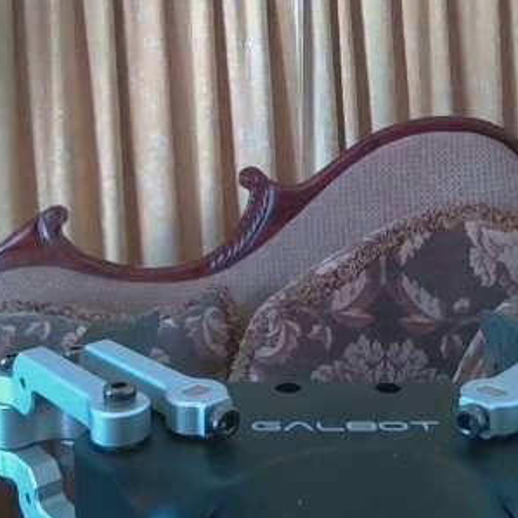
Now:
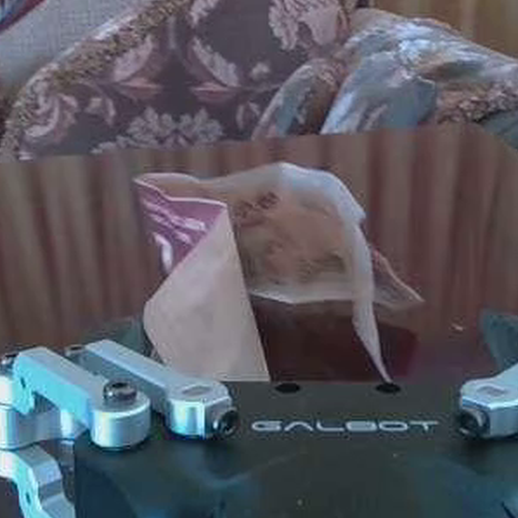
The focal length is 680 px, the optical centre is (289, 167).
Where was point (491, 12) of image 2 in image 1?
out of view
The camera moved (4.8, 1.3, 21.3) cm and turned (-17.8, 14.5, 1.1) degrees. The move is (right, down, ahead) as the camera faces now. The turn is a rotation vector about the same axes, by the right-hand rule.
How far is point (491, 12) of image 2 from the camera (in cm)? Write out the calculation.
Same point in image 1: out of view, so can't triangulate
Estimated depth ≈ 236.5 cm
